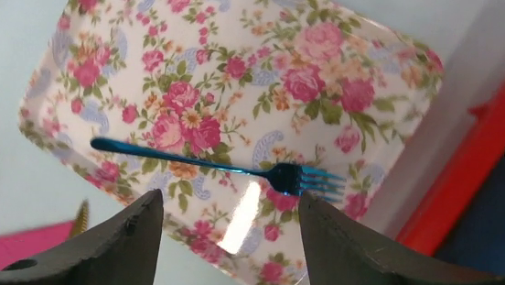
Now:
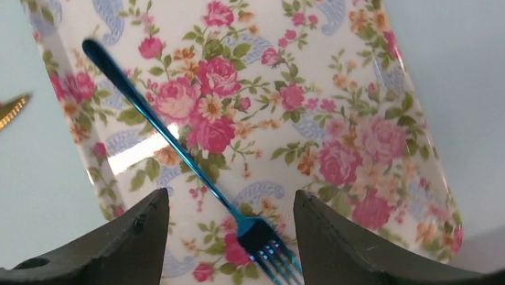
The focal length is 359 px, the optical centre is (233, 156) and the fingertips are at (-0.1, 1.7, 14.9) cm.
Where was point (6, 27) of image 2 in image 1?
[47, 171]
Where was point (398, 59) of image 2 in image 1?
out of view
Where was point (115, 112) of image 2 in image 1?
[138, 170]
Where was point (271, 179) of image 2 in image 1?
[265, 131]
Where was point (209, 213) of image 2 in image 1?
[242, 187]
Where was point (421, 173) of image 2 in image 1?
[368, 38]
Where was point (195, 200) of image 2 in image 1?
[227, 186]
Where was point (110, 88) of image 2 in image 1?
[125, 158]
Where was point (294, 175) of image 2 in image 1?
[279, 116]
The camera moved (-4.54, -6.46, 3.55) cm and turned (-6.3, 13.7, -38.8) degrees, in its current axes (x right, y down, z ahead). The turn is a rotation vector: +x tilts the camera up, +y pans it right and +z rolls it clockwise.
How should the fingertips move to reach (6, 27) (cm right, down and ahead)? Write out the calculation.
Same point in image 1: (47, 171)
Lens distortion: small
Without the rotation = (47, 171) rotated by (6.3, -13.7, 38.8) degrees = (-24, -41)
Parallax in y = -41 - 27 = -68 px
Pixels from centre = -41 - 156 = -197 px
Depth = (focal length * move down - pixels from centre * move ahead) / parallax = (359 * (-6.46) - (-197) * 3.55) / (-68) = (-2319.14 - (-699.35)) / (-68) = -1619.79 / (-68) = 23.8 cm
Right of the camera ~ -15.3 cm
Down from the camera ~ -8.6 cm
Offset = (right, down, depth) - fingertips = (-15.3, -8.6, 23.8) - (-0.1, 1.7, 14.9) = (-15.2, -10.3, 8.9) cm
Is that point where the fingertips would close? no
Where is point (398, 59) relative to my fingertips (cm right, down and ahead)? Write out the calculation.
Same point in image 1: out of view, so can't triangulate
Estimated depth ~ 22.6 cm
Right of the camera = (x - centre x) * depth / focal length = (398 - 233) * 22.6 / 359 = 10.4 cm
Down from the camera = (y - centre y) * depth / focal length = (59 - 156) * 22.6 / 359 = -6.1 cm
Offset = (right, down, depth) - fingertips = (10.4, -6.1, 22.6) - (-0.1, 1.7, 14.9) = (10.5, -7.8, 7.7) cm
Is that point where the fingertips would close? no
